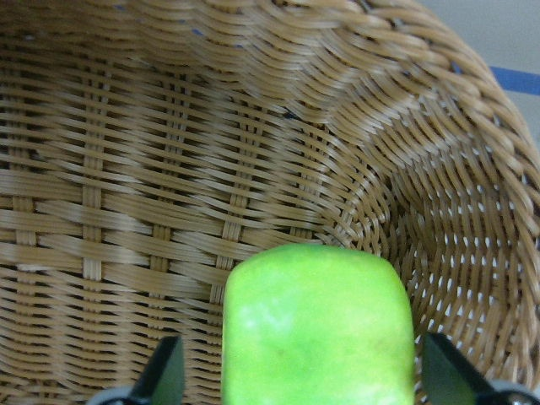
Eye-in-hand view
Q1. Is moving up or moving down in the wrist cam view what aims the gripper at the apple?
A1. In the camera picture, the vertical way to aim at the apple is up.

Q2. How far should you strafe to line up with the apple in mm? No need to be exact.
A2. The left/right displacement of the apple relative to the tool tip is 3 millimeters to the right.

